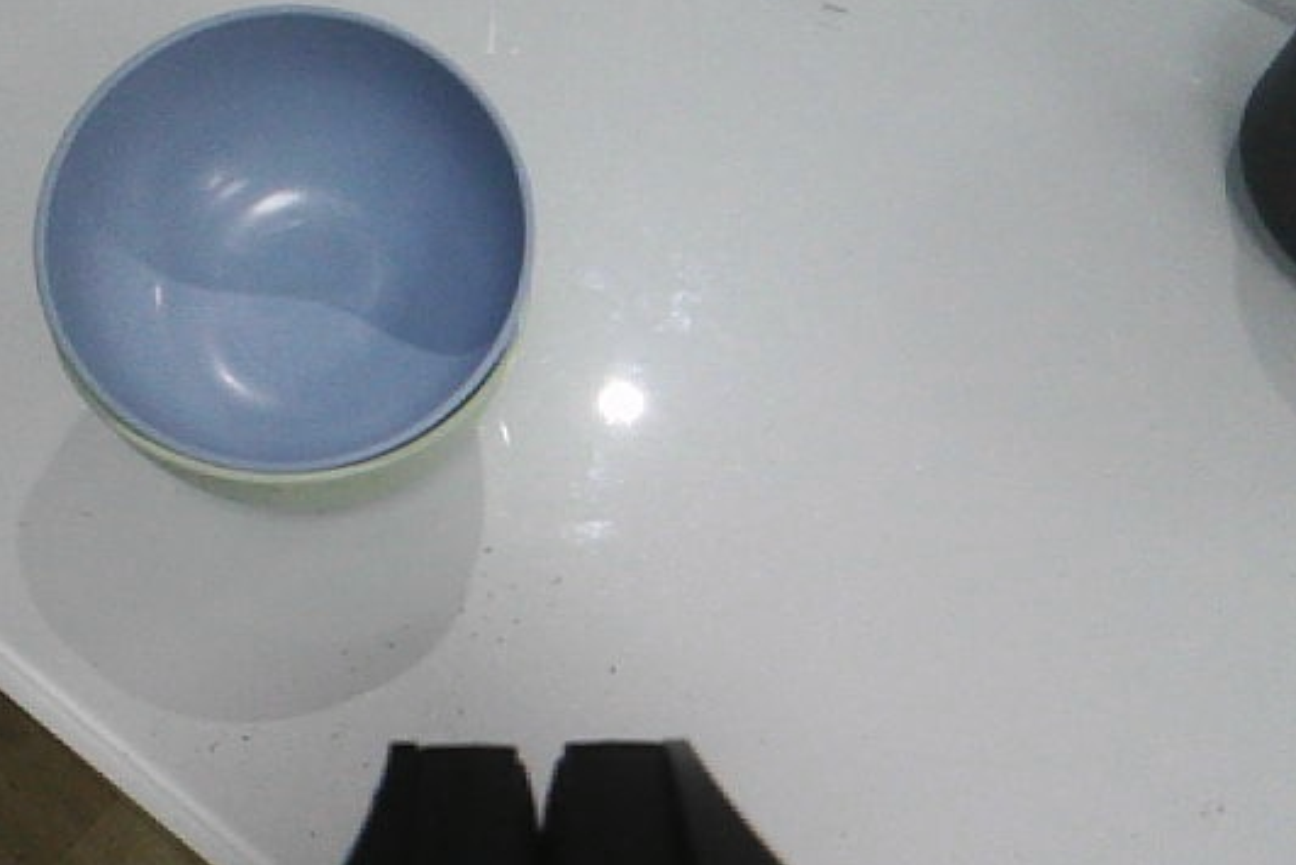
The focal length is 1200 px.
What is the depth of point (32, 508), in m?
0.369
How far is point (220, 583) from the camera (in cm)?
36.1
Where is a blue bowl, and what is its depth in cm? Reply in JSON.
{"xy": [286, 232], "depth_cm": 37.9}
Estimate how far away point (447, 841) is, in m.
0.097
